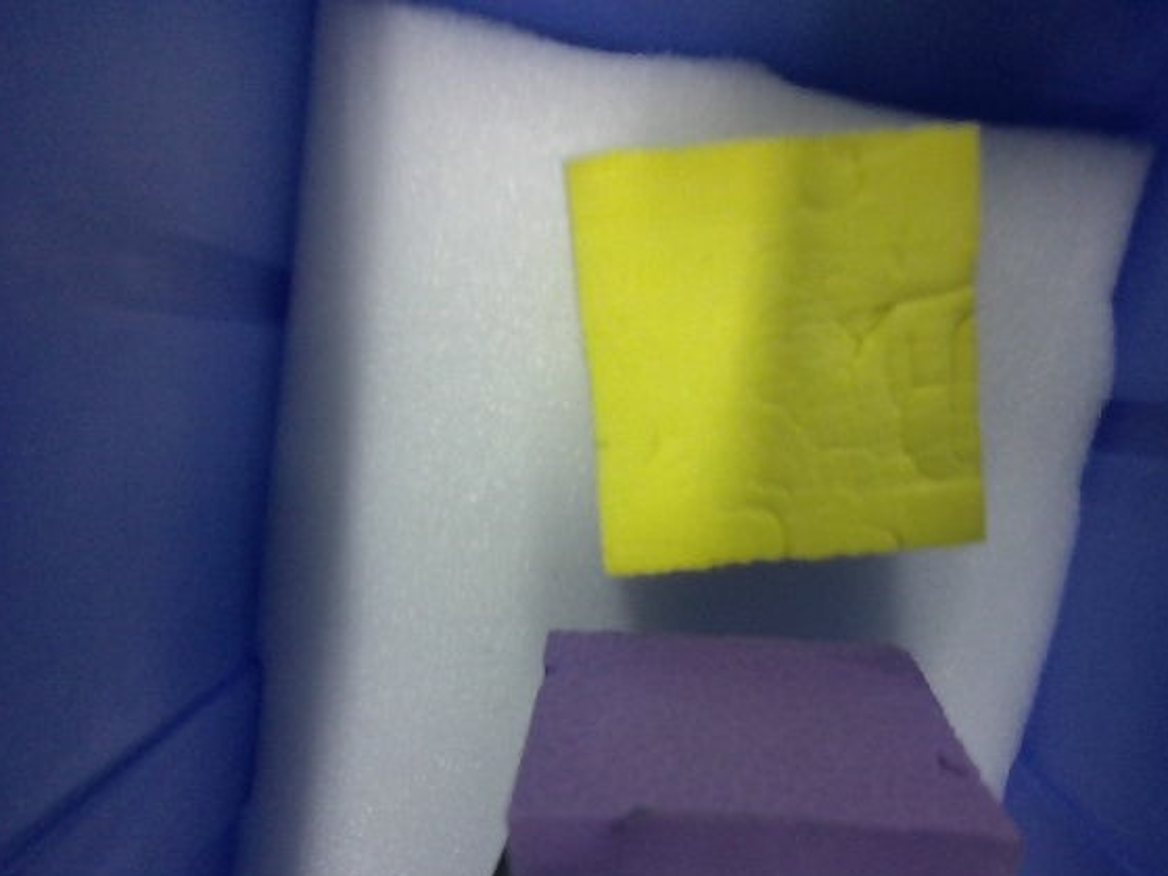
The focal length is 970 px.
Prompt: If this image were displayed normally, would the yellow block at <778, 287> show up on the left or right half?
Response: right

Prompt: Which half of the photo could be discarded by mistake without losing the part of the blue bin at <141, 120>, right or left?
Response: right

